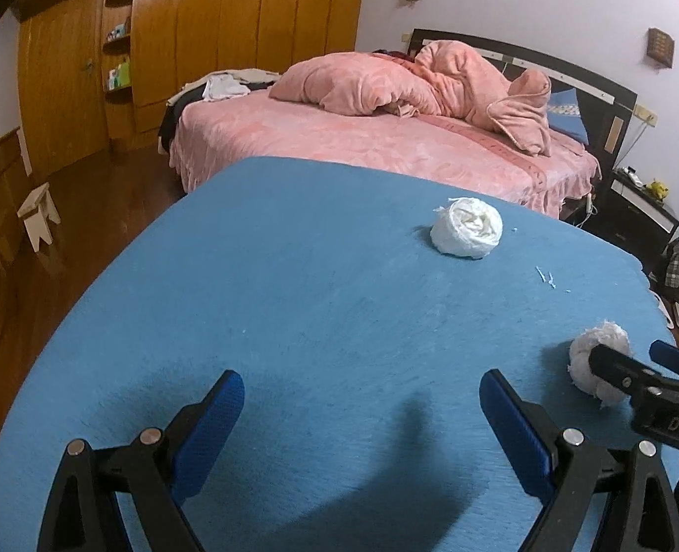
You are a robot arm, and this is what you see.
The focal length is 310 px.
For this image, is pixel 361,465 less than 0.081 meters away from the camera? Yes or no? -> no
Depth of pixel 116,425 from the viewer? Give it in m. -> about 0.115 meters
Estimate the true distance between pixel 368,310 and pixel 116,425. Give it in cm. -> about 16.7 centimeters
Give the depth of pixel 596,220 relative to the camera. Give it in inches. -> about 50.1 inches
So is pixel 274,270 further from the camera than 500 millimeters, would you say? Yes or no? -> no
